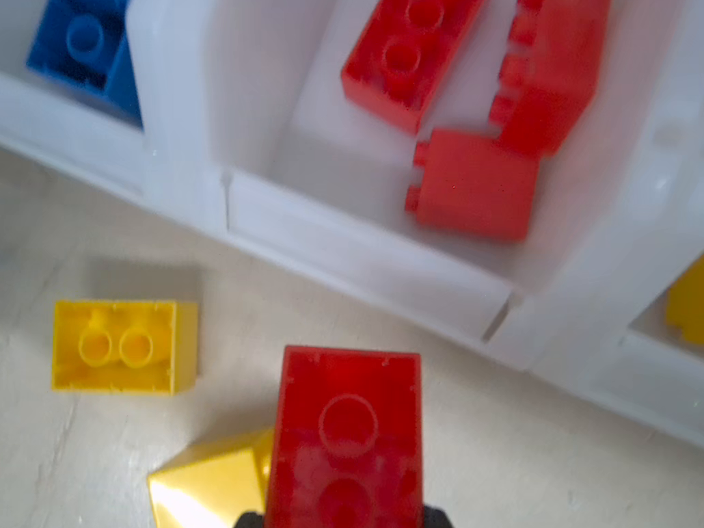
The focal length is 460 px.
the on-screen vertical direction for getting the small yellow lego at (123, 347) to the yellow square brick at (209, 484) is down
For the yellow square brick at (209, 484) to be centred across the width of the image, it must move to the right.
